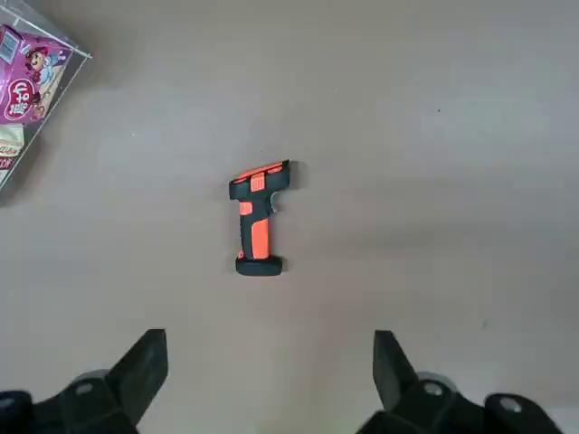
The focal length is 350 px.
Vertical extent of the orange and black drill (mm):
59
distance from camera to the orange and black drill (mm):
547
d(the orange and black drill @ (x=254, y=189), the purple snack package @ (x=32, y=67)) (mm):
394
